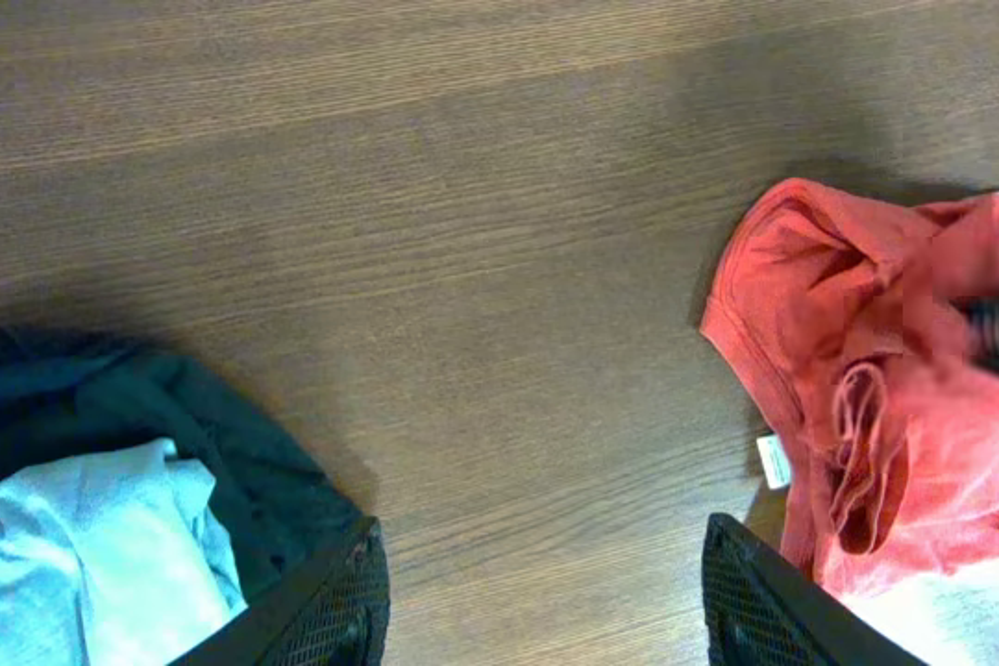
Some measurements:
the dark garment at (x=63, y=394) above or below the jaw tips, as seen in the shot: Above
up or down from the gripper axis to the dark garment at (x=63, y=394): Down
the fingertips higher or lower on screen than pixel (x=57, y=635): Higher
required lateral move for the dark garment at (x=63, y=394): Left
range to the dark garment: 272 mm
